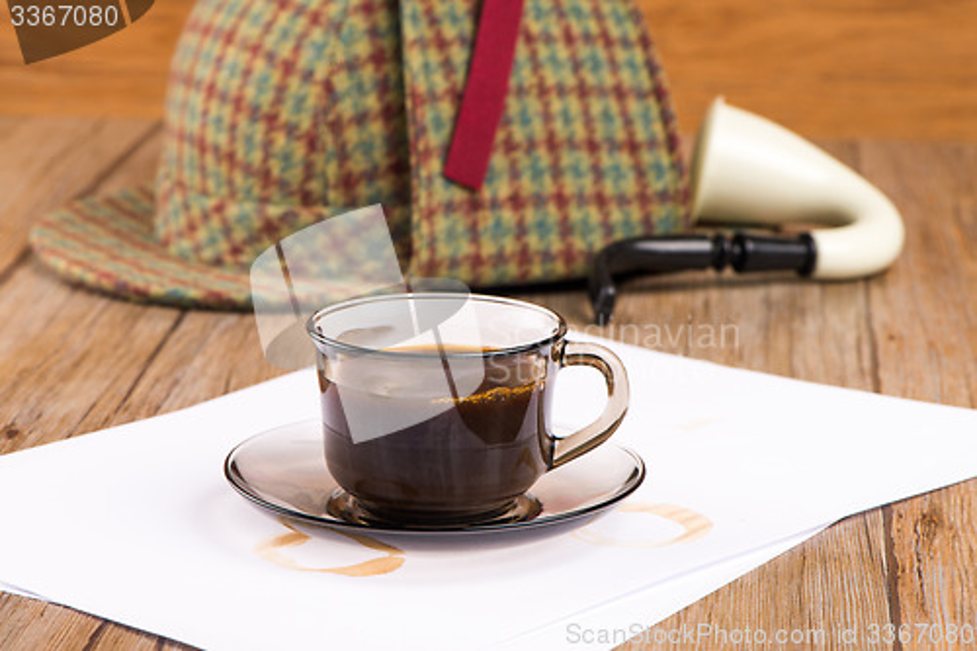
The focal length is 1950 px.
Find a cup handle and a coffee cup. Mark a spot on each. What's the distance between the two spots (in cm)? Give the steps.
Cup handle: at (610, 411), depth ≈ 65.1 cm
Coffee cup: at (448, 403), depth ≈ 60.4 cm
Offset across the image ≈ 5.4 cm
Depth offset = 65.1 - 60.4 = 4.7 cm
Total distance = √(offset across the image² + depth offset²) = √(5.4² + 4.7²) = 7.2 cm
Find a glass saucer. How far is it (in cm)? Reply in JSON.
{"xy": [323, 503], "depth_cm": 63.8}
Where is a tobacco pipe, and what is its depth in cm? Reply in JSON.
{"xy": [770, 200], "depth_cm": 103.6}
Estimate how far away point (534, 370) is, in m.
0.623
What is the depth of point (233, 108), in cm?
94.9
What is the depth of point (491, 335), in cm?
66.6
